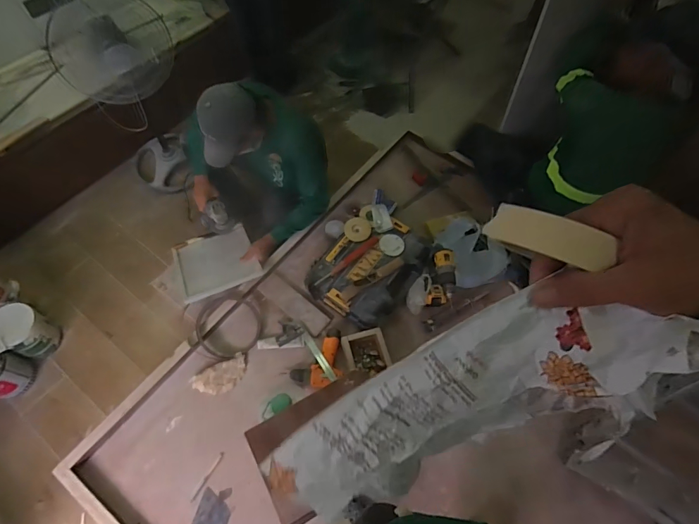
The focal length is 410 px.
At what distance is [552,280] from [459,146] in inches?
65.18

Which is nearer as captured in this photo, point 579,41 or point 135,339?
point 579,41

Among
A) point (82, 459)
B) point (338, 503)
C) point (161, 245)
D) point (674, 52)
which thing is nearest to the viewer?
point (338, 503)

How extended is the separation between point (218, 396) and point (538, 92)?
5.085ft

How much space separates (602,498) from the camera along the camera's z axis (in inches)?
49.83

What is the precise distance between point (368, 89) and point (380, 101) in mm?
118

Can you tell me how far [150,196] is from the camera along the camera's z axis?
2.191 metres

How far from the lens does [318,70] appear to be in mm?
2665

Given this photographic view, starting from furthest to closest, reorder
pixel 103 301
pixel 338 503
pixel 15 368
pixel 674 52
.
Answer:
pixel 103 301, pixel 15 368, pixel 674 52, pixel 338 503

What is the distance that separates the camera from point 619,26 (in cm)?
124.1

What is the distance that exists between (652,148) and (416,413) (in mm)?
1374

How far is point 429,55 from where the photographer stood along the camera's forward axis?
2.603 meters

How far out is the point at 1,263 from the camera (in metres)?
2.007

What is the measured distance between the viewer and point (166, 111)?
238.8cm

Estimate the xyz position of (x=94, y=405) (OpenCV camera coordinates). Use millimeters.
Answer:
(-1073, 604, 1737)

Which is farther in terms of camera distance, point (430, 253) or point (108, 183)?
point (108, 183)

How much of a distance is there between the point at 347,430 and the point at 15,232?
7.722 feet

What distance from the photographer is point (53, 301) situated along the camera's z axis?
2187mm

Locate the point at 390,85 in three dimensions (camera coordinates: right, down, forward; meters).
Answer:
(0.247, -1.075, 2.511)

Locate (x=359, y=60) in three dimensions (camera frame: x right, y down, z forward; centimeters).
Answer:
(6.2, -130.6, 266.7)

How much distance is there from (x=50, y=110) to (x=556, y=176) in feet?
6.986

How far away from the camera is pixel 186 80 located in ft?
7.924

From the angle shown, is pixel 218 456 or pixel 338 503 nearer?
pixel 338 503
